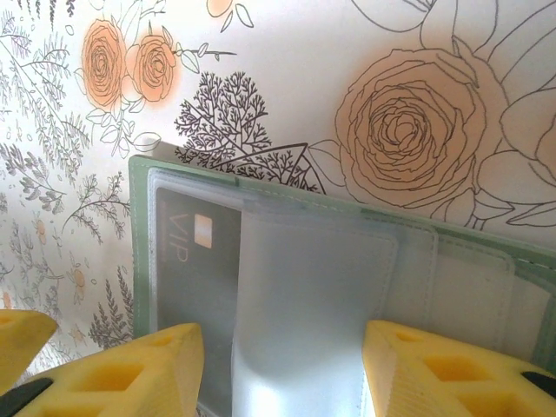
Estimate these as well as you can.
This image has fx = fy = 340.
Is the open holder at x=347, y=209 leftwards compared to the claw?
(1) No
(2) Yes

1

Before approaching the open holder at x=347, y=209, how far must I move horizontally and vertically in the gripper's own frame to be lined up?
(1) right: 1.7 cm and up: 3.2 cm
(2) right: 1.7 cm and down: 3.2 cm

1

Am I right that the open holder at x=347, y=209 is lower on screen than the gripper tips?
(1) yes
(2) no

2

